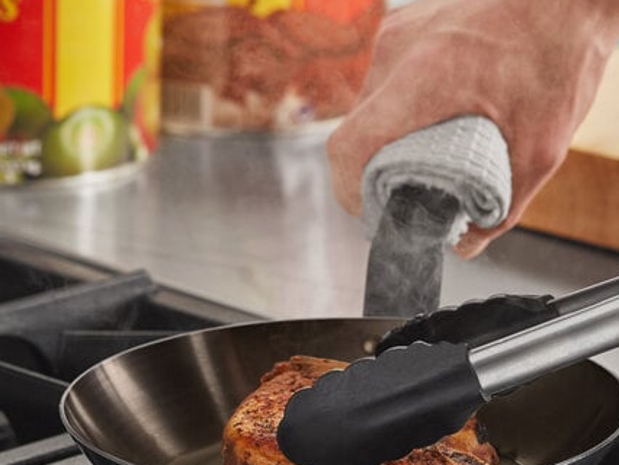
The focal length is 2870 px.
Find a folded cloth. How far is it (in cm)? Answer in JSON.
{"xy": [446, 170], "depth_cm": 136.6}
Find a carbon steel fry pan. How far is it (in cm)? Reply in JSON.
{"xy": [223, 366], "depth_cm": 130.1}
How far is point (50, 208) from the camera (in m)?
1.71
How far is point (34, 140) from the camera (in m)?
1.70
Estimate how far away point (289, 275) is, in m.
1.61
